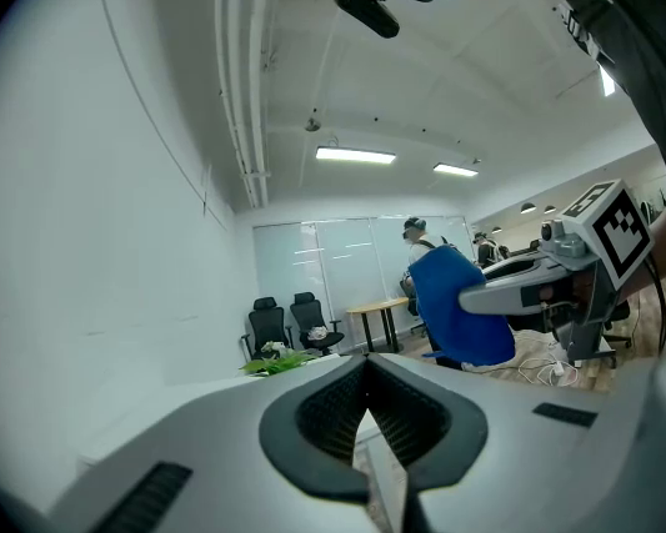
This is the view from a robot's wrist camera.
> farther from camera: the surface at (323, 172) or the surface at (298, 132)?
The surface at (323, 172).
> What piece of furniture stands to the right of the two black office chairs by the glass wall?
A wooden-topped table
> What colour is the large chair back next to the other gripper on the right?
The chair back is blue.
> The spot @ (278, 362) is how far from the camera? Roughly is fine. Don't use digits.
Fifty-one centimetres.
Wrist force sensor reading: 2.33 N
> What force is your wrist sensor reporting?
2.33 N
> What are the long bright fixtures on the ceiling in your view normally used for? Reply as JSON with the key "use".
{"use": "lighting the room"}
